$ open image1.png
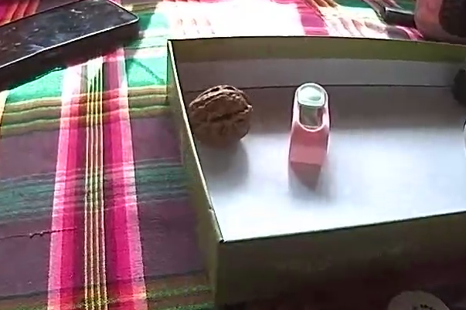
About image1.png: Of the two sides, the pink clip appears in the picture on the right.
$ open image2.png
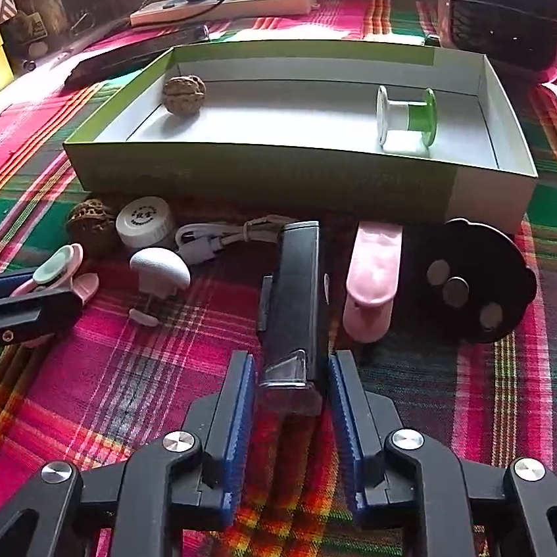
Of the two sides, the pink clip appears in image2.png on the right.
